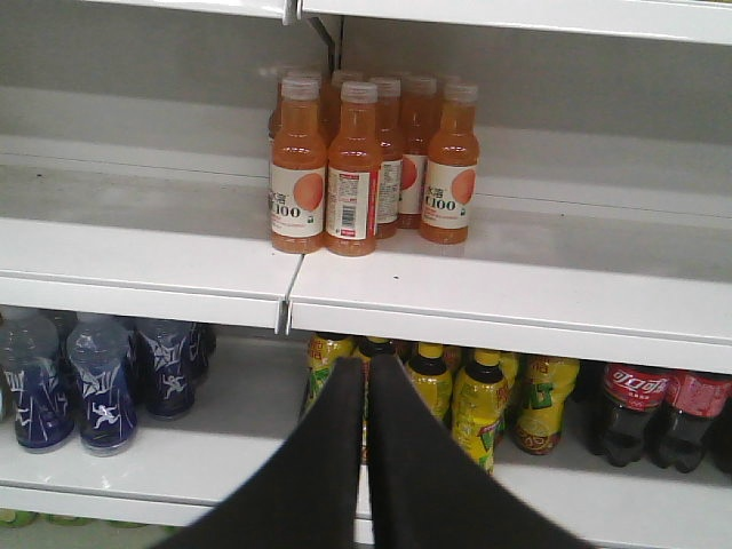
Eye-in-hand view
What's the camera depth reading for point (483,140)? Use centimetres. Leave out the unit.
84.4

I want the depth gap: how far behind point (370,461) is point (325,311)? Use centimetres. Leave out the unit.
47.3

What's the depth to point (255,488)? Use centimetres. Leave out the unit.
7.1

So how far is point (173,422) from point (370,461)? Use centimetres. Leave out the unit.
80.0

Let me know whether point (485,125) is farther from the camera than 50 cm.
Yes.

